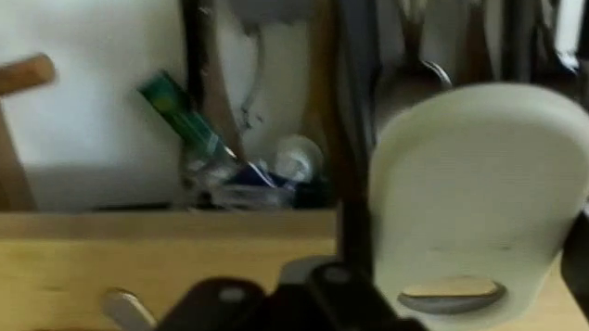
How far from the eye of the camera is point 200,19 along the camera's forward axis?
0.453 metres

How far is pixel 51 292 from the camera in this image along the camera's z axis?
0.350 m

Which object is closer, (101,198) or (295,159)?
(295,159)

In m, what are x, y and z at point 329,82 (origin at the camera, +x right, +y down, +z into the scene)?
(0.025, -0.058, 0.470)

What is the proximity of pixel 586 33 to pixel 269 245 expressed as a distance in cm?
25.8

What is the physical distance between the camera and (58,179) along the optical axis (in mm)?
550

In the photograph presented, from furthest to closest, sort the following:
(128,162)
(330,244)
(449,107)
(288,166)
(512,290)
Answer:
(128,162)
(288,166)
(330,244)
(512,290)
(449,107)

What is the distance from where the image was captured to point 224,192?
46.7cm

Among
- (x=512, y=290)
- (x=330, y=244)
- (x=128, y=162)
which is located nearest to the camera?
(x=512, y=290)

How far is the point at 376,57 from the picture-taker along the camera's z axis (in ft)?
1.485

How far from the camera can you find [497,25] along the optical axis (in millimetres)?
437

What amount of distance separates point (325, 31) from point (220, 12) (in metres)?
0.072

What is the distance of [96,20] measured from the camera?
0.479m

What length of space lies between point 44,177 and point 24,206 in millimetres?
27

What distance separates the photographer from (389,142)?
0.478ft

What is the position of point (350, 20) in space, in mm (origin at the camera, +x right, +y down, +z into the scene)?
(36, -92, 430)

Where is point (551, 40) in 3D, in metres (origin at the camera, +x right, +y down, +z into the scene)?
(0.166, -0.081, 0.431)

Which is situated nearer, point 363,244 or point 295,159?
point 363,244

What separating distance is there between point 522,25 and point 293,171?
7.11 inches

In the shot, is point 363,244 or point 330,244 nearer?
point 363,244

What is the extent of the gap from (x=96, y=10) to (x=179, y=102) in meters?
0.083

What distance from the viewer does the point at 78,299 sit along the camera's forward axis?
351 mm

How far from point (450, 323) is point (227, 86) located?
0.325m
